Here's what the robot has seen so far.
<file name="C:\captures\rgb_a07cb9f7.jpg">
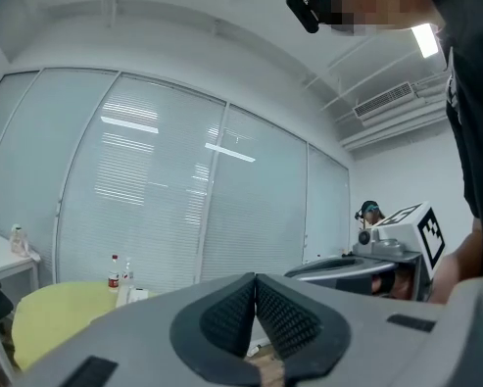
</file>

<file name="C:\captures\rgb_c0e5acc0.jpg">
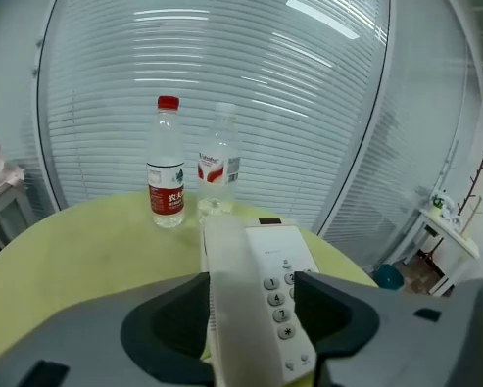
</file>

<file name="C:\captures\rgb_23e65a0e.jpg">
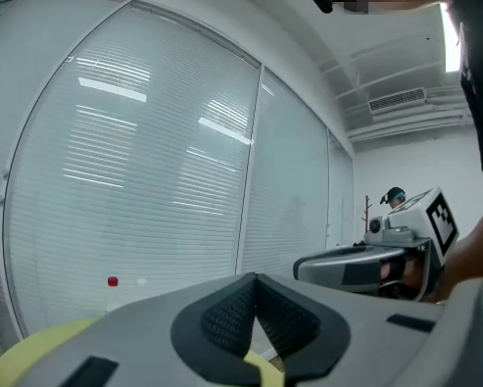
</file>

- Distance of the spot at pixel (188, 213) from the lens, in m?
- roughly 0.67 m
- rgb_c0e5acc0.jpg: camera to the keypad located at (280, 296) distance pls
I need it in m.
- roughly 0.14 m
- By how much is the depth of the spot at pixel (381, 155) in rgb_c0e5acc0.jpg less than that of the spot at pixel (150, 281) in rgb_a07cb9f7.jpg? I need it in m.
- 0.45 m
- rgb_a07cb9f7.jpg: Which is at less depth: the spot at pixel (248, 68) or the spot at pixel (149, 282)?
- the spot at pixel (149, 282)
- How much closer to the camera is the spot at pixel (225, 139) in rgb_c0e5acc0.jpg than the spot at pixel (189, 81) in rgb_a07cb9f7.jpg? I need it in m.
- 1.07 m
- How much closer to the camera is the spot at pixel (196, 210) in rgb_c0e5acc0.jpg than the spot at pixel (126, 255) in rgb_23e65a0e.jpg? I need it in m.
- 0.16 m
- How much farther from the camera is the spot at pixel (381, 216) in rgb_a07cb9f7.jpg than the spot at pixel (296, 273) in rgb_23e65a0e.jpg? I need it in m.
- 1.16 m
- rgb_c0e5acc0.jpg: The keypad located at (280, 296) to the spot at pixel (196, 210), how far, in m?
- roughly 0.26 m
